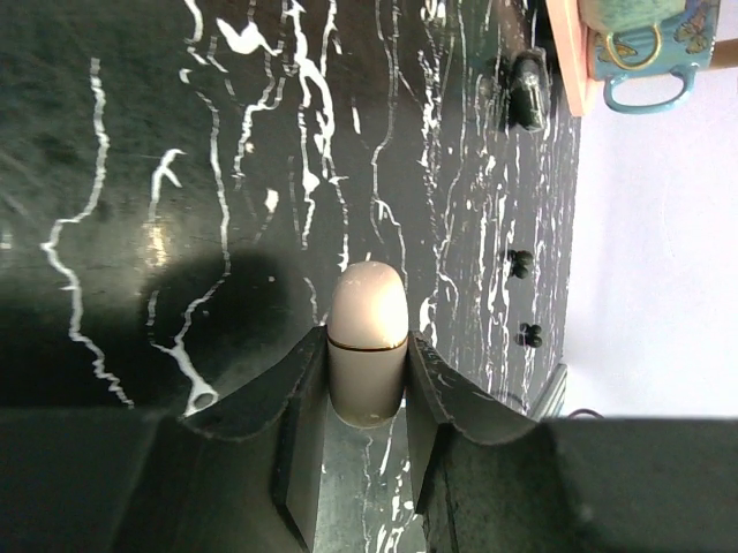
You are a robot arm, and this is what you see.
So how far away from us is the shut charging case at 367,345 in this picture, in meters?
It's about 0.117 m away.
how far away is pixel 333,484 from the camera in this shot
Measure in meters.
Roughly 0.197 m from the viewpoint.
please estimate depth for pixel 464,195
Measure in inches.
I'd estimate 11.7 in.
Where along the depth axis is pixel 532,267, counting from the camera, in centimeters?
About 49.5 cm.
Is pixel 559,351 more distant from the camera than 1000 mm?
no
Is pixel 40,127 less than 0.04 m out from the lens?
no
